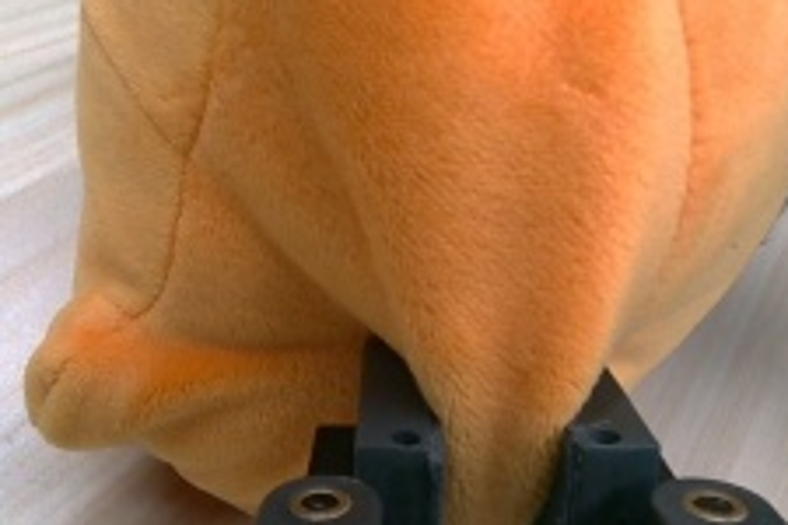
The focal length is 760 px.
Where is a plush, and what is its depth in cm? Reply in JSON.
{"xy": [446, 134], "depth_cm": 7.2}
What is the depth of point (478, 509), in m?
0.088
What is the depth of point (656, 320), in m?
0.098
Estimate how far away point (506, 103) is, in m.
0.071
